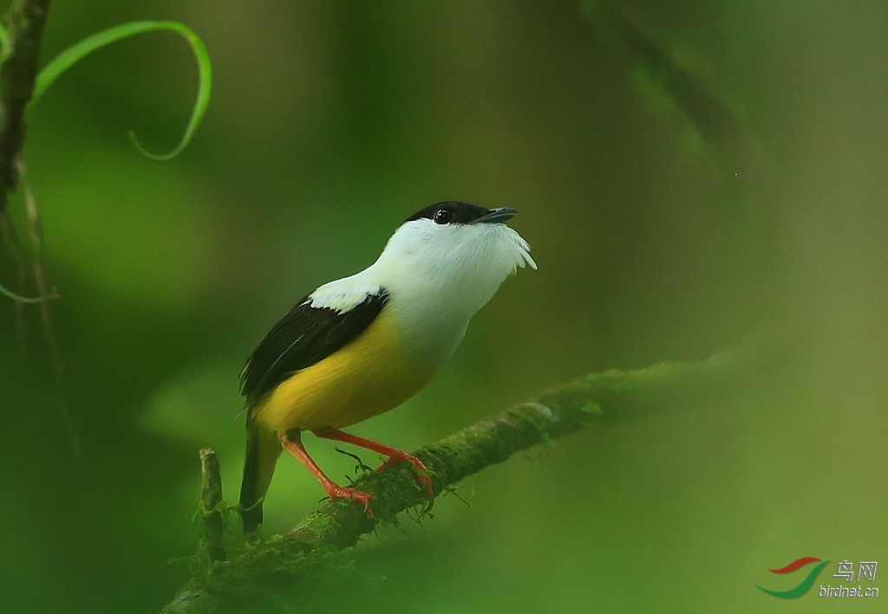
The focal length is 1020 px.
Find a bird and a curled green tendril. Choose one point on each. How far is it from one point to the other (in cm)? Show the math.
Bird: pixel (371, 341), depth ≈ 25.2 cm
Curled green tendril: pixel (119, 35), depth ≈ 25.5 cm
Difference across the image ≈ 10.0 cm
Depth difference = 25.5 − 25.2 = 0.3 cm
Total distance = √(difference across the image² + depth difference²) = √(10.0² + 0.3²) = 10.0 cm
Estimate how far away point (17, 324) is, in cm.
25.3
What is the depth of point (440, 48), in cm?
27.1
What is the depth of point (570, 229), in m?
0.279
